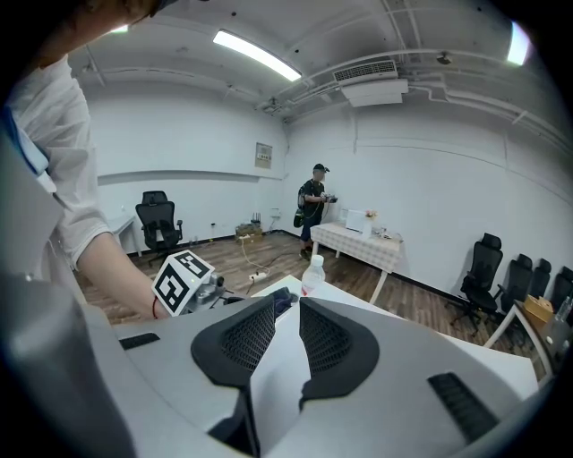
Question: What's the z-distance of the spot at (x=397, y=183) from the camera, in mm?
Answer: approx. 1726 mm

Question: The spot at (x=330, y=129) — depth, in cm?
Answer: approx. 230.9 cm

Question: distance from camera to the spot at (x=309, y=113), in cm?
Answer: approx. 248.2 cm

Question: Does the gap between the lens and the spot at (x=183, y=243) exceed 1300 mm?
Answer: yes

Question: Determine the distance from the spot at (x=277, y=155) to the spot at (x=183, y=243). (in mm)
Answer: approx. 2901 mm

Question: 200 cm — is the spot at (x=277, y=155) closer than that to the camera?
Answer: no

